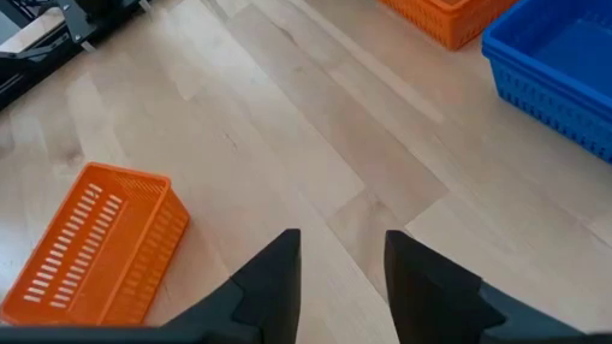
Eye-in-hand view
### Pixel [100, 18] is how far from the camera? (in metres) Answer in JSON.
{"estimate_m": 0.641}

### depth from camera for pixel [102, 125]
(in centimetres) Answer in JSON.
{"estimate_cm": 52.2}

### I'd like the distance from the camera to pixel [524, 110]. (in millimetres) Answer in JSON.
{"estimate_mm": 316}

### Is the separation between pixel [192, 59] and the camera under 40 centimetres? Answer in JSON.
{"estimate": false}

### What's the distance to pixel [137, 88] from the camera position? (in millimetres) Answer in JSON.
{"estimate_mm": 538}

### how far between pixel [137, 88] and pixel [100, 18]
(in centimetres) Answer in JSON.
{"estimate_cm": 20.0}

